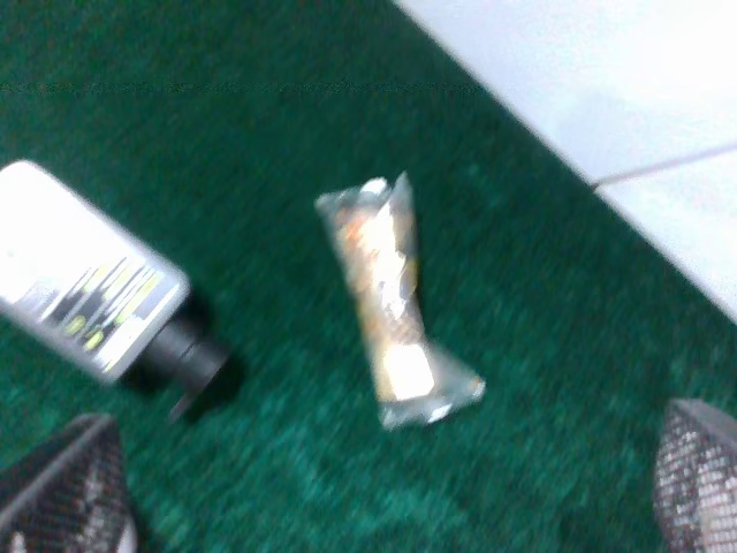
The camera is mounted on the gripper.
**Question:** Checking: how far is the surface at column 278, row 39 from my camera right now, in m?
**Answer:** 0.388 m

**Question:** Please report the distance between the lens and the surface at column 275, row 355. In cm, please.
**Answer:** 38.6 cm

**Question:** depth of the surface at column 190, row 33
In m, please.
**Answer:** 0.378 m

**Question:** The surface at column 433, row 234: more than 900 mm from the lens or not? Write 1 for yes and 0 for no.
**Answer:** 0

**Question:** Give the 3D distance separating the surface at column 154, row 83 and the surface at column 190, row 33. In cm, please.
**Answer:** 3.3 cm

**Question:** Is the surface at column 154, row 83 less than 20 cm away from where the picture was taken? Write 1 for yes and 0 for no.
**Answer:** 0

